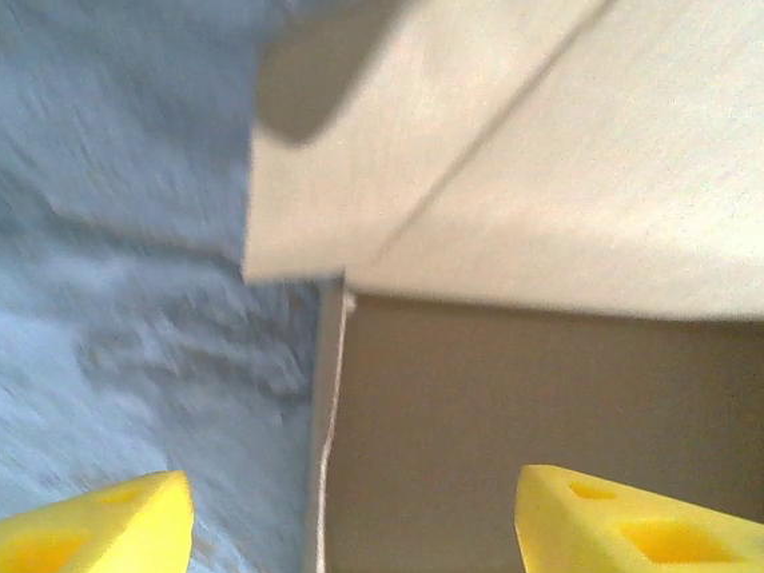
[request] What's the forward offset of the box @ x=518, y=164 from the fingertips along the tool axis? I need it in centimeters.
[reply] Approx. 5.1 centimeters.
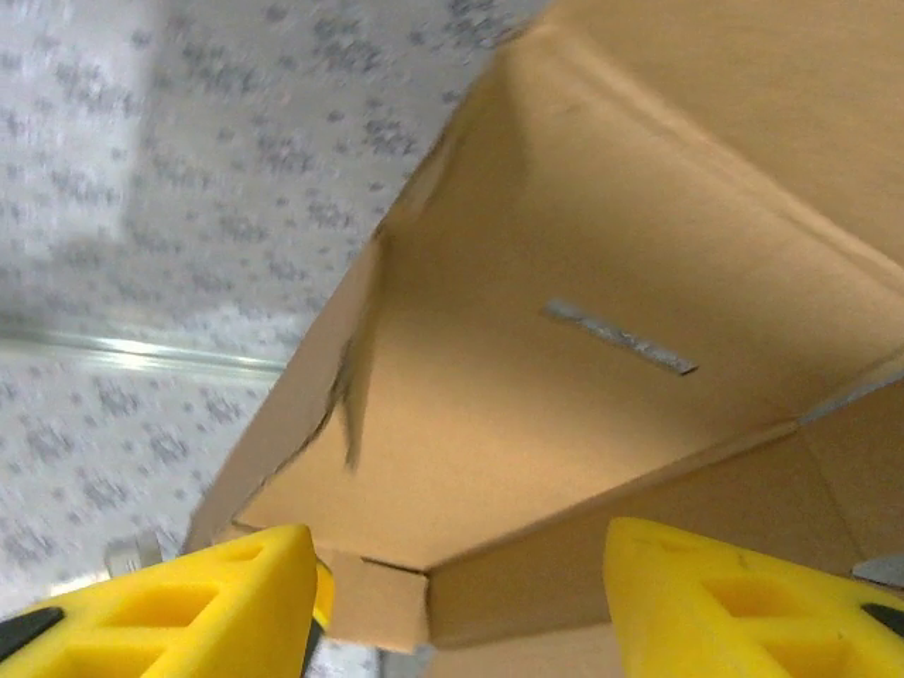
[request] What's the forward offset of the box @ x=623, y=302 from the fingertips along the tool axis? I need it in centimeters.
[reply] Approx. 6.4 centimeters.
